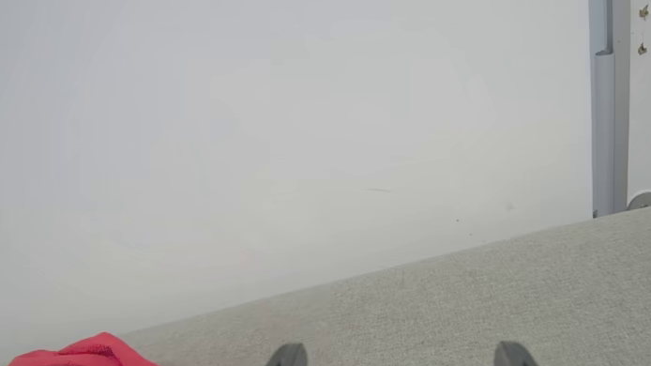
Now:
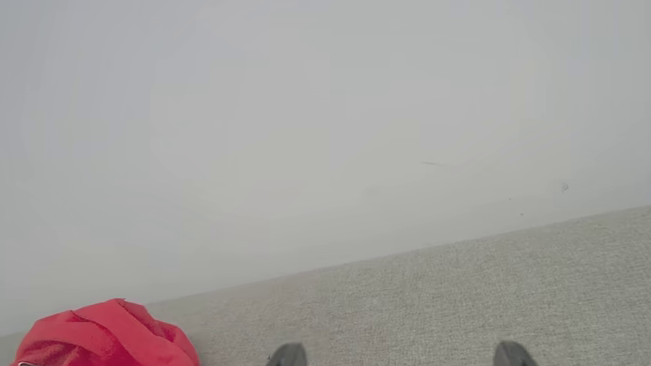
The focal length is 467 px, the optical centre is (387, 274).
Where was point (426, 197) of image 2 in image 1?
[378, 222]
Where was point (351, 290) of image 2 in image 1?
[301, 315]
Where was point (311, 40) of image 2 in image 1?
[258, 77]
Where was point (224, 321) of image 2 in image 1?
[178, 352]
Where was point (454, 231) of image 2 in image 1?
[408, 253]
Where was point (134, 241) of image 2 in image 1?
[91, 277]
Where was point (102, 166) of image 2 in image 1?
[56, 204]
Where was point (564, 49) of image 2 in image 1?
[497, 79]
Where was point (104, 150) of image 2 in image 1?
[57, 188]
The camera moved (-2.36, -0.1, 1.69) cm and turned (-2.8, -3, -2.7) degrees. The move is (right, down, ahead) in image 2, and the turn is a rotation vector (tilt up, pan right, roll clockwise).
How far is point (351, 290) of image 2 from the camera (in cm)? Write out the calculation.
Same point in image 1: (301, 315)
Lens distortion: small
With the camera's turn undone = (301, 315) rotated by (2.8, 3, 2.7) degrees = (325, 288)
Disparity in x = 325 - 351 = -26 px
Pixels from centre = 325 - 387 = -62 px
Depth = (focal length * move right - pixels from centre * move ahead) / disparity = (467 * (-2.36) - (-62) * 1.69) / (-26) = (-1102.12 - (-104.78)) / (-26) = -997.34 / (-26) = 38.4 cm
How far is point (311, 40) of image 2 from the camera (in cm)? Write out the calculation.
Same point in image 1: (258, 77)
Lens distortion: small
With the camera's turn undone = (258, 77) rotated by (2.8, 3, 2.7) degrees = (291, 47)
Disparity in x = 291 - 311 = -20 px
Pixels from centre = 291 - 387 = -96 px
Depth = (focal length * move right - pixels from centre * move ahead) / disparity = (467 * (-2.36) - (-96) * 1.69) / (-20) = (-1102.12 - (-162.24)) / (-20) = -939.88 / (-20) = 47.0 cm
